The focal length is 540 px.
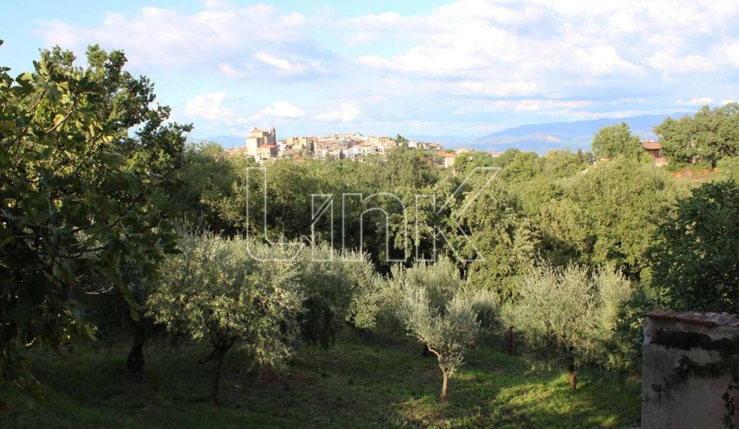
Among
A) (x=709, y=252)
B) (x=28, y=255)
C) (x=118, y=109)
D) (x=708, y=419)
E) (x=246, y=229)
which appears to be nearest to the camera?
(x=28, y=255)

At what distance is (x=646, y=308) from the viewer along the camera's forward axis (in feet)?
41.8

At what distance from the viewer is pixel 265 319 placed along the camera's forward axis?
15.3 m

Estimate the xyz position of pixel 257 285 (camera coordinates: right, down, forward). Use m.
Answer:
(-3.24, 2.04, 15.73)

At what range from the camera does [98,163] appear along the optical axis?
6.96 meters

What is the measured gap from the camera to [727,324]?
576 cm

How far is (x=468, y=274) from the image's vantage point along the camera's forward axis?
3159cm

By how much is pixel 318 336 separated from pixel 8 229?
16697 millimetres

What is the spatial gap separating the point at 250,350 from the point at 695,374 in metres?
12.2

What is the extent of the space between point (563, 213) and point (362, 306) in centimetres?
1662

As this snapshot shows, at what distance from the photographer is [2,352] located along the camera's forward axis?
4.16m

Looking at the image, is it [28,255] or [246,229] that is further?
[246,229]

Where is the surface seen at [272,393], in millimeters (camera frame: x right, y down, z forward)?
(-3294, 6073, 18453)

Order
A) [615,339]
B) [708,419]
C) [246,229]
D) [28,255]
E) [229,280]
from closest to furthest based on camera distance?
[28,255] → [708,419] → [229,280] → [615,339] → [246,229]

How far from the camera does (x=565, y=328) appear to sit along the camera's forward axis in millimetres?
20062

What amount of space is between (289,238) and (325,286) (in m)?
13.3

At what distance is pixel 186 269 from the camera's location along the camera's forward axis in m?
15.0

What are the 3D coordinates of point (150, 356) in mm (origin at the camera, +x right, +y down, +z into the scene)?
(-8425, 5438, 20906)

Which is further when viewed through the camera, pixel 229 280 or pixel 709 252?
pixel 229 280

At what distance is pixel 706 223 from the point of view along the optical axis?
39.7ft

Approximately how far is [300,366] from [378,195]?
17.3m

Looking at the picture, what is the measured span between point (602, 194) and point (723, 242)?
78.5ft

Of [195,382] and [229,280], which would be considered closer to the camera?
[229,280]
